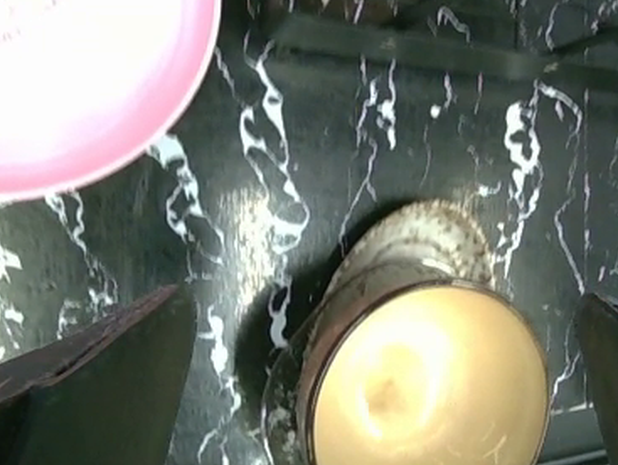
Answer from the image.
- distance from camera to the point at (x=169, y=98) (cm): 32.1
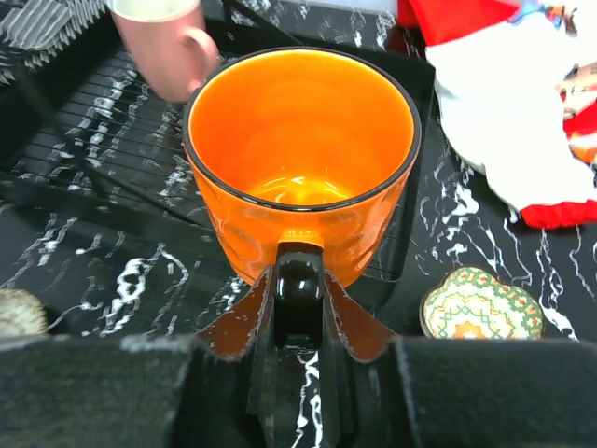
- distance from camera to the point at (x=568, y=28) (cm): 41.0
